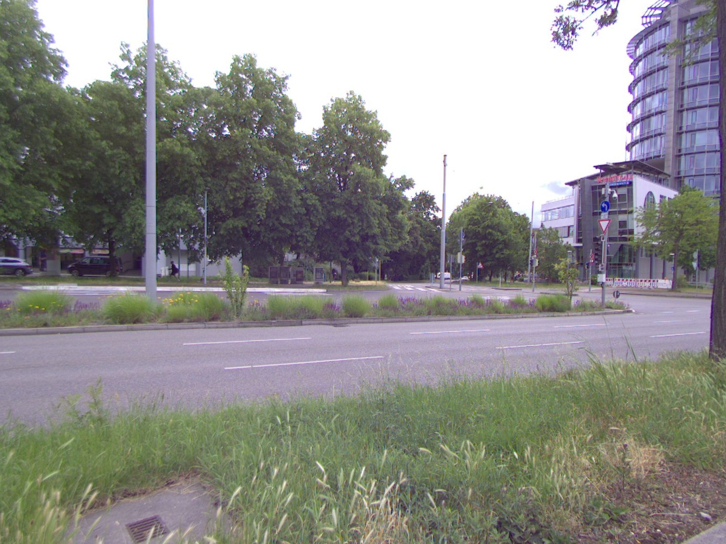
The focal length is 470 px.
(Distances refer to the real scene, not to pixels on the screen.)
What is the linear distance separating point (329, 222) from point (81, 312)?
24.1m

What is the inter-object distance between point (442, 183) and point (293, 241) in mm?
14533

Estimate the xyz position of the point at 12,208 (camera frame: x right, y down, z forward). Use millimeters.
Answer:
(-18195, -3169, 23643)

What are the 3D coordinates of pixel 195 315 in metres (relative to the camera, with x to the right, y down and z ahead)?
(-4.84, 1.21, 13.37)

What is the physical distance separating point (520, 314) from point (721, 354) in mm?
13327

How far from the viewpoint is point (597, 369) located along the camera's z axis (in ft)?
21.3

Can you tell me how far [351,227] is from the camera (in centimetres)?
3333

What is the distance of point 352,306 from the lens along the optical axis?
16.2 m

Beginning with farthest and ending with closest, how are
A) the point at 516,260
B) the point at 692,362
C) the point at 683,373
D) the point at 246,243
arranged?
the point at 516,260, the point at 246,243, the point at 692,362, the point at 683,373

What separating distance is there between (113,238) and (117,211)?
73.7 inches

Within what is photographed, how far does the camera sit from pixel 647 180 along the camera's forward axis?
68.4 m

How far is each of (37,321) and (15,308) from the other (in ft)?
3.25

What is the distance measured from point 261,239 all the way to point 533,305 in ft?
64.9

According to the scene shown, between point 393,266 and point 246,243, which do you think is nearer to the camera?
point 246,243

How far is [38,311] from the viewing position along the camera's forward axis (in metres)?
11.5

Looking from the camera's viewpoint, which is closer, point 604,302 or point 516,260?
point 604,302

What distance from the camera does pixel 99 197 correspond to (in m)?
33.2

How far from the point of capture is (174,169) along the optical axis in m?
28.9

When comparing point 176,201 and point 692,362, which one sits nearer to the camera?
point 692,362

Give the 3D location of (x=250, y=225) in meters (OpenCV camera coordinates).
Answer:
(-7.72, -3.06, 31.80)

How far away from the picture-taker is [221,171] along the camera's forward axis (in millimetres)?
31010

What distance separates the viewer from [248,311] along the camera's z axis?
14.2 m

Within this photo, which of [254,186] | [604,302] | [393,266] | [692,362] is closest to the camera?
[692,362]
